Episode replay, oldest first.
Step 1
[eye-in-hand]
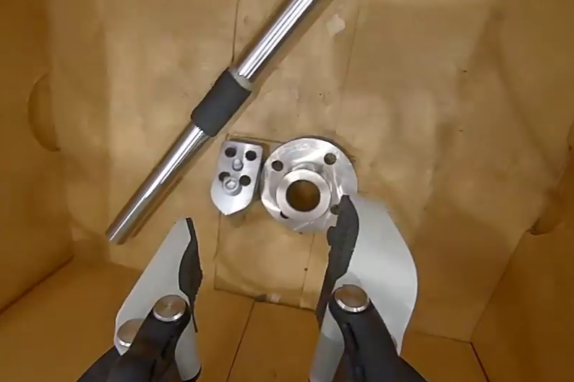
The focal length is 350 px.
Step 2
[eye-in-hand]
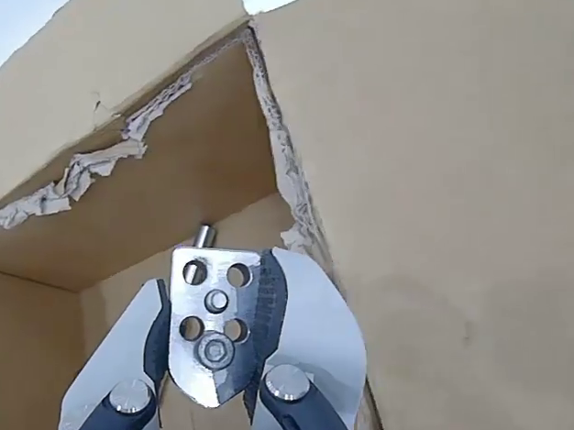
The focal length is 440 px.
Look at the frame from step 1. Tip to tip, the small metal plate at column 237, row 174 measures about 4 centimeters.
